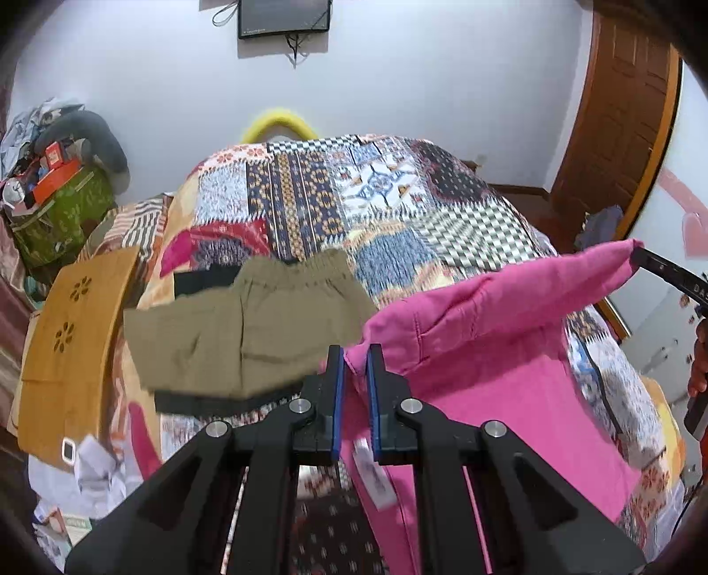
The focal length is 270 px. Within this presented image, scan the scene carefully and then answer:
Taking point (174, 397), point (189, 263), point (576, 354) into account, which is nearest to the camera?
point (174, 397)

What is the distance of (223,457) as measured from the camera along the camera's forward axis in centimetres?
5.4

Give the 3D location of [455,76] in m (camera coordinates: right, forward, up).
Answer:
(0.560, 1.119, 1.175)

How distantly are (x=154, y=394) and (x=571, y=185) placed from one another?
2563 mm

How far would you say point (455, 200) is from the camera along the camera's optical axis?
537 mm

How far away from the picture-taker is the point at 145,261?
21.63 inches

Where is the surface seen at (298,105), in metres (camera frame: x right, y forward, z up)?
(-0.281, 1.110, 0.882)

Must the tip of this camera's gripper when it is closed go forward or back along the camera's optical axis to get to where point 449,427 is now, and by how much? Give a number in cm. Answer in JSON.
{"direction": "back", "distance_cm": 6.5}

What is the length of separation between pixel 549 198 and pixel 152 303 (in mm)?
2628

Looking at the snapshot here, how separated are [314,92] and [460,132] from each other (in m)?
0.92

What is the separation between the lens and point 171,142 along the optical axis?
1.01 m

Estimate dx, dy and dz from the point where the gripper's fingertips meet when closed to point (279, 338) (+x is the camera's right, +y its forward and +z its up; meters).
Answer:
(-0.094, 0.194, -0.031)

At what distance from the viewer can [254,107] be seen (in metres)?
1.05

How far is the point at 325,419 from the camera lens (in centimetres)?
7.4

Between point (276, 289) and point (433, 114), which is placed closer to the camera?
point (276, 289)

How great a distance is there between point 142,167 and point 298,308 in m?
1.44

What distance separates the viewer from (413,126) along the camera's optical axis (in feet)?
4.39

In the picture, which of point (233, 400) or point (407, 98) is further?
point (407, 98)

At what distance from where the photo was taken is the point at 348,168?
0.61 meters

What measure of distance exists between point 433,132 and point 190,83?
1360 mm

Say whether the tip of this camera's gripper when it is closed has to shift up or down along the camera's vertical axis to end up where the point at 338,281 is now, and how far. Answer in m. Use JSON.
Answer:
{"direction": "up", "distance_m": 0.040}

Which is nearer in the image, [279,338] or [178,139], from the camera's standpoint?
[279,338]

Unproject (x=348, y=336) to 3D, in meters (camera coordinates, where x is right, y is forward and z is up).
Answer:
(-0.008, 0.319, -0.061)

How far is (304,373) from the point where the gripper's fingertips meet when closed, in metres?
0.19

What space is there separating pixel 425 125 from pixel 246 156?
1.20 metres

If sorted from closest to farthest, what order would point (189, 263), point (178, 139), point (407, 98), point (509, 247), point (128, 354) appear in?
1. point (128, 354)
2. point (189, 263)
3. point (509, 247)
4. point (178, 139)
5. point (407, 98)

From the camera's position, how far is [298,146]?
0.62 meters
